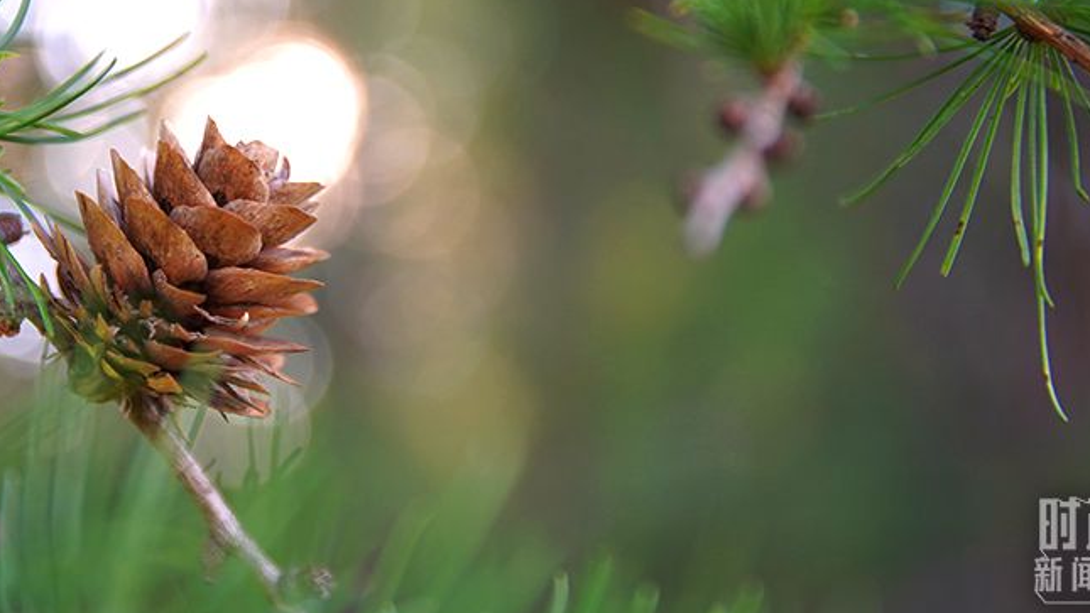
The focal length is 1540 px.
Measure the width of the pine cone at 186,279 from the image. 2.5 centimetres
